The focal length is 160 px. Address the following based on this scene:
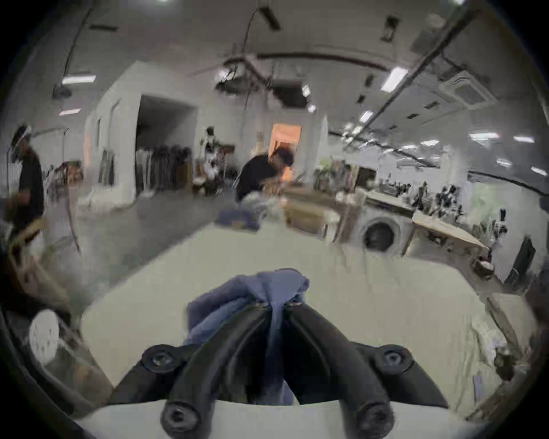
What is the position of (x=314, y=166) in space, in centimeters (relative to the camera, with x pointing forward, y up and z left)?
(596.3, 208.4, -152.9)

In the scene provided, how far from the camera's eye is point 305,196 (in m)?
1.622

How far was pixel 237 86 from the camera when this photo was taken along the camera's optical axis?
4072 millimetres

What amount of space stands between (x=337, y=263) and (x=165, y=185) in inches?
187.12

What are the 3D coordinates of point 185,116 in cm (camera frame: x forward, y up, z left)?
(386.4, 317.6, 273.4)

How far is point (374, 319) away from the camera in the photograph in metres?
0.477

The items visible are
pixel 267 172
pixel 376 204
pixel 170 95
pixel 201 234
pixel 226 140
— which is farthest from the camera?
pixel 226 140

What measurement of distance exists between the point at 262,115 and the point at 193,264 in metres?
6.422

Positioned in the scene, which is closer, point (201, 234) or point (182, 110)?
point (201, 234)

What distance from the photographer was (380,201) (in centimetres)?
132.4

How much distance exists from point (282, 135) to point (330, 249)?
20.327 feet

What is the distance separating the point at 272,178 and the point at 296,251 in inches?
40.54

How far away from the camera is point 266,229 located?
111.5 centimetres

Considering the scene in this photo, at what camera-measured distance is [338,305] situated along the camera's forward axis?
55.0 centimetres

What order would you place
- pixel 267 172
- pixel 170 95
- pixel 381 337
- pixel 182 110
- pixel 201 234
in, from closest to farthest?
pixel 381 337 → pixel 201 234 → pixel 267 172 → pixel 170 95 → pixel 182 110

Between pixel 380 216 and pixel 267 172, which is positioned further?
pixel 267 172

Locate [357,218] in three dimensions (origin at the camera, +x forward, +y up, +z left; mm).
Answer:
(1489, 18, -823)

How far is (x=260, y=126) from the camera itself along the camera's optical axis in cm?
558.6

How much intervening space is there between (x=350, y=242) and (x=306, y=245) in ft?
2.774

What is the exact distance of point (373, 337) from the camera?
401mm

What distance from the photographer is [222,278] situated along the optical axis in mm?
612

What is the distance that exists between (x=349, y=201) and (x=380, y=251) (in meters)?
0.633

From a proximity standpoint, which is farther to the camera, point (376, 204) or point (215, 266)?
point (376, 204)
